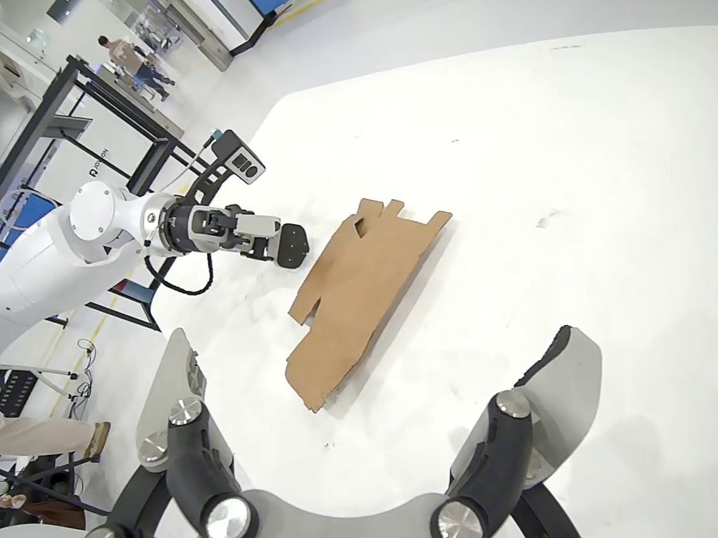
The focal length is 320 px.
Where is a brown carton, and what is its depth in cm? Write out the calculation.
Pixel: (352, 285)
Endpoints: (290, 384), (397, 216)
Span in pixels = sqrt((397 - 290)^2 + (384 - 216)^2) = 199 px
Actual span ≈ 21.5 cm
Distance = focal length * actual span / span in pixels = 320 * 21.5 / 199 = 34.6 cm
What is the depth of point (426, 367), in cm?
27.8
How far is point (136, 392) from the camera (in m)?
2.24
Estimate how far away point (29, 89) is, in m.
3.40
